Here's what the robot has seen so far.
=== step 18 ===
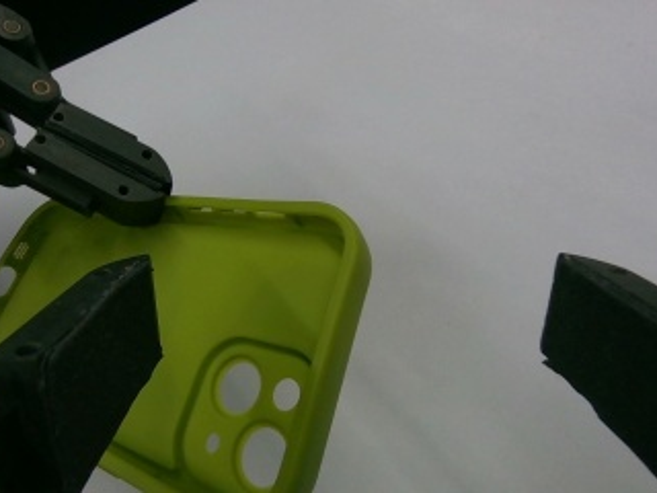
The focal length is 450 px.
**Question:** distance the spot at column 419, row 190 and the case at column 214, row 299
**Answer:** 170 millimeters.

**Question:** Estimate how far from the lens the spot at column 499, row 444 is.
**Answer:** 174 millimeters.

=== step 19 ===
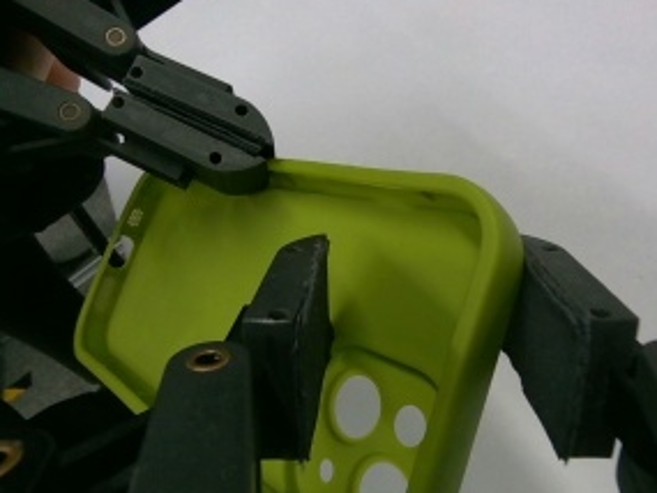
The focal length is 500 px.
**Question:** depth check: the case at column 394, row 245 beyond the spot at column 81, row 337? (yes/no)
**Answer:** No.

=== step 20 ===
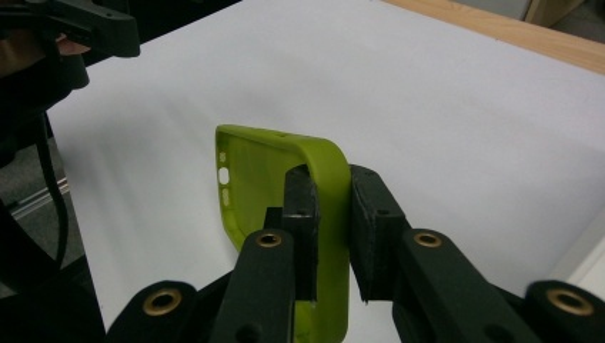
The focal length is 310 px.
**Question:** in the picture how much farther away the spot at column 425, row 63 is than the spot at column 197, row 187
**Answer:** 73 millimeters.

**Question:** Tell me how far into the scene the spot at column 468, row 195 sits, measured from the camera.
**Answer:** 250 millimeters.

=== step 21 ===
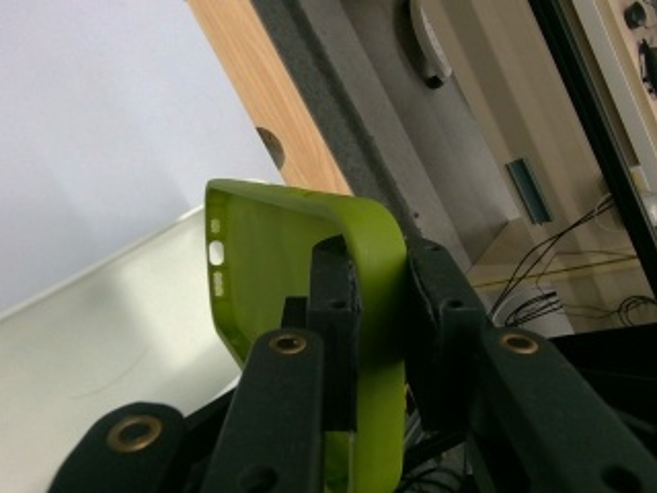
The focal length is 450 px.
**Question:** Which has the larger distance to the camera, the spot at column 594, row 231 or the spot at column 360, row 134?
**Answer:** The spot at column 360, row 134.

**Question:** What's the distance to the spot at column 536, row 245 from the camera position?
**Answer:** 1395 millimeters.

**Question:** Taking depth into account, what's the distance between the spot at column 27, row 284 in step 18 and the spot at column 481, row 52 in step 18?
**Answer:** 330 millimeters.

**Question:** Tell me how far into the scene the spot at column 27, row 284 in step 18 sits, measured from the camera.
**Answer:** 169 millimeters.

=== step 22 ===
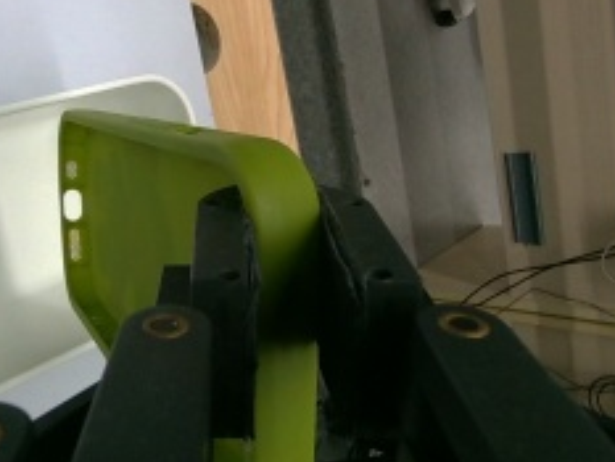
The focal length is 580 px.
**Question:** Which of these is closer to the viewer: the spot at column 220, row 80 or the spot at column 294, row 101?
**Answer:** The spot at column 220, row 80.

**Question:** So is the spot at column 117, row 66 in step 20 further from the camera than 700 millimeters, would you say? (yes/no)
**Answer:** No.

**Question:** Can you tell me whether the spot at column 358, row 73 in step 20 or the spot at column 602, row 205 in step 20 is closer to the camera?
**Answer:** The spot at column 602, row 205 in step 20.

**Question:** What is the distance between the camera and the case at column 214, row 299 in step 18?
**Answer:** 125 millimeters.

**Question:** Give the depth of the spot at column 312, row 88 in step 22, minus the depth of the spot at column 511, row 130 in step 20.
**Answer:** 1126 millimeters.

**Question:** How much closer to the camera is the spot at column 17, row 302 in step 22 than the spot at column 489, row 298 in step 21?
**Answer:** 1279 millimeters.

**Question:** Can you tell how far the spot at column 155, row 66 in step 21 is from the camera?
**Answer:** 367 millimeters.

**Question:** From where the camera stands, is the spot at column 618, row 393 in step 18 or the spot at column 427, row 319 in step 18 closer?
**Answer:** The spot at column 618, row 393 in step 18.

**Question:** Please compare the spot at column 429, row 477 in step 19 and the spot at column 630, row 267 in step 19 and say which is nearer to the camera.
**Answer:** The spot at column 429, row 477 in step 19.

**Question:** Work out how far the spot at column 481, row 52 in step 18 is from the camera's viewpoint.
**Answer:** 339 millimeters.

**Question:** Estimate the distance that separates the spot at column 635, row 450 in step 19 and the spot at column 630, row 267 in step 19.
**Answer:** 140 millimeters.

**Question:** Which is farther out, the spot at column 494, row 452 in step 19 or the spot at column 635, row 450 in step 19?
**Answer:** The spot at column 494, row 452 in step 19.

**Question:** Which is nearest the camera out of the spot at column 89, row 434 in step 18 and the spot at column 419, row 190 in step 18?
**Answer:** The spot at column 89, row 434 in step 18.

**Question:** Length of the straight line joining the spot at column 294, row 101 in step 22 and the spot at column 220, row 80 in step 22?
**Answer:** 986 millimeters.

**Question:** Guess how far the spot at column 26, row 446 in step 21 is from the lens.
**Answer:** 255 millimeters.

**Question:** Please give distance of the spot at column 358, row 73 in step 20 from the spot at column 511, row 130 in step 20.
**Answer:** 175 millimeters.

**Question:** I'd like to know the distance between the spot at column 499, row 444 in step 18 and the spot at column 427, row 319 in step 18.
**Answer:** 60 millimeters.

